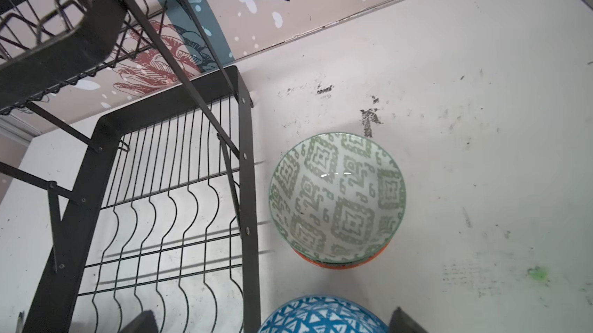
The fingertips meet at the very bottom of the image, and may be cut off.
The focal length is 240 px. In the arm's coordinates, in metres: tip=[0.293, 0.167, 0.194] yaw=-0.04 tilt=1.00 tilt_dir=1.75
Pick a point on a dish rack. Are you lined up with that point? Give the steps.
Dish rack: pixel (153, 232)
Where the gripper would land if it went straight down: (309, 322)
Error right in the image ≈ -0.247 m
Error up in the image ≈ 0.115 m
Image right, in the arm's axes = (cos(yaw), sin(yaw)) = (cos(-0.04), sin(-0.04)) = (0.999, -0.040)
Image up, in the arm's axes = (-sin(yaw), cos(yaw)) = (0.040, 0.999)
Move = error right × image right + error up × image up = -0.247 × (0.999, -0.040) + 0.115 × (0.040, 0.999) = (-0.242, 0.125) m
Goal = tip + move = (0.293, 0.167) + (-0.242, 0.125) = (0.051, 0.292) m
Length of the move = √((-0.242)² + 0.125²) = 0.272 m
Lined up (within 0.02 m)? 0.272 ≥ 0.02, so no
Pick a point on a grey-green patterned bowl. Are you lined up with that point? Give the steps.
Grey-green patterned bowl: pixel (337, 190)
Where the gripper would land if it went straight down: (309, 322)
Error right in the image ≈ 0.032 m
Error up in the image ≈ 0.118 m
Image right, in the arm's axes = (cos(yaw), sin(yaw)) = (cos(-0.04), sin(-0.04)) = (0.999, -0.040)
Image up, in the arm's axes = (-sin(yaw), cos(yaw)) = (0.040, 0.999)
Move = error right × image right + error up × image up = 0.032 × (0.999, -0.040) + 0.118 × (0.040, 0.999) = (0.037, 0.117) m
Goal = tip + move = (0.293, 0.167) + (0.037, 0.117) = (0.330, 0.284) m
Length of the move = √(0.037² + 0.117²) = 0.123 m
Lined up (within 0.02 m)? 0.123 ≥ 0.02, so no
